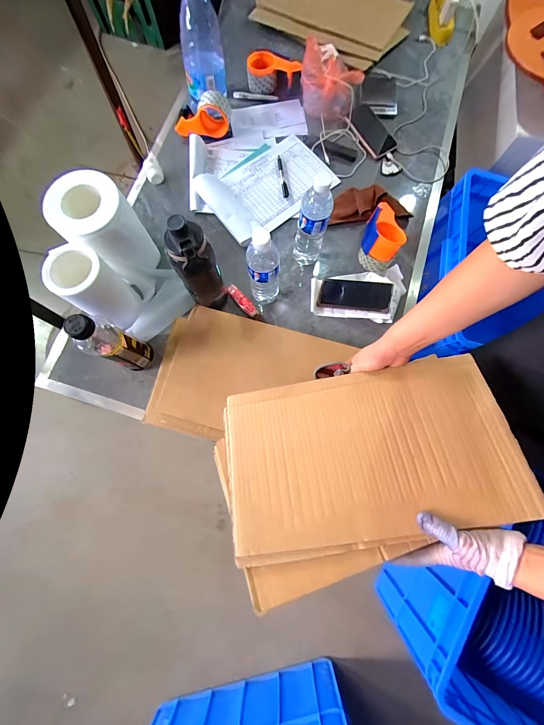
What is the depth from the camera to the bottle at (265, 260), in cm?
59.3
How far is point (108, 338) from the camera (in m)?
0.523
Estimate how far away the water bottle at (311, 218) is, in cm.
60.9
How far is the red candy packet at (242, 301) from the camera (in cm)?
68.3
